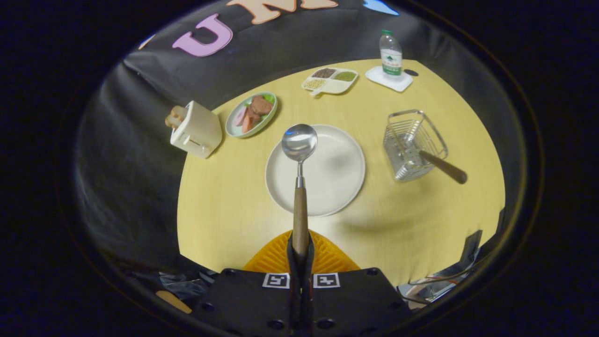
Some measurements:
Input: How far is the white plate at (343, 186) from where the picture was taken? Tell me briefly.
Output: In camera coordinates, the white plate at (343, 186) has a depth of 284 millimeters.
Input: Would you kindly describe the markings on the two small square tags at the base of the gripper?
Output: They have black and white blocky patterns, like printed visual markers.
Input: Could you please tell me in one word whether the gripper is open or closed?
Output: Closed
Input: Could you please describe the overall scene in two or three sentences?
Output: A gripper holds a spoon with a brown handle over a pale yellow table with a round white plate on it. Around the plate are a white toaster with bread, a dish of food, a divided tray, a bottle and a wire basket. Dark material surrounds the table, with large colourful letters at the top of the view.
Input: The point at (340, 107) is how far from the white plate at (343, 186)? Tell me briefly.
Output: The distance separating the white plate at (343, 186) and the point at (340, 107) is roughly 250 millimeters.
